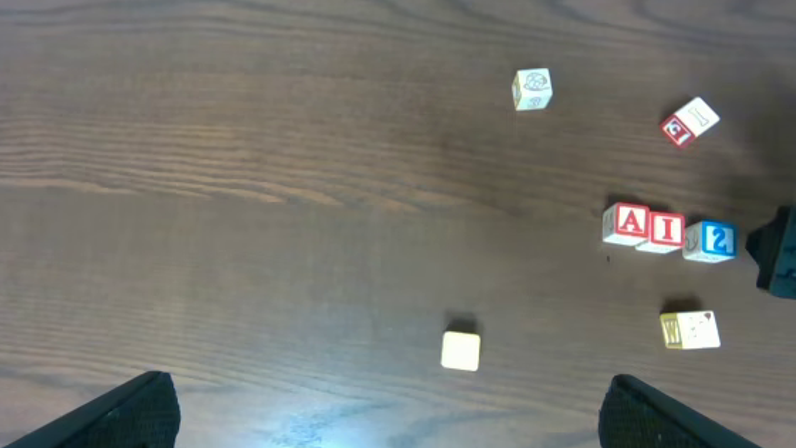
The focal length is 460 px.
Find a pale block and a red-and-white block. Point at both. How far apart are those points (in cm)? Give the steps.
Pale block: at (688, 327), depth ≈ 38.5 cm
Red-and-white block: at (667, 224), depth ≈ 40.3 cm
Offset in the image plane ≈ 8.8 cm
Depth offset = 40.3 - 38.5 = 1.8 cm
Straight-line distance = sqrt(offset in the image plane^2 + depth offset^2) = sqrt(8.8^2 + 1.8^2) = 9.0 cm
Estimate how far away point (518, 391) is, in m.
0.411
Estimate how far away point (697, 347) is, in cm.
38.1
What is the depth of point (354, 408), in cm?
41.7
